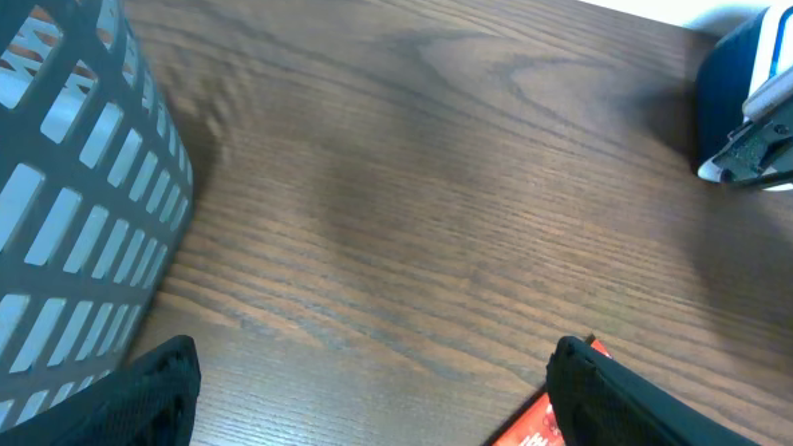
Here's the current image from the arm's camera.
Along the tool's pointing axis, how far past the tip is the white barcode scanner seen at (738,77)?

10.4 inches.

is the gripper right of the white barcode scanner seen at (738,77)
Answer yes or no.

No.

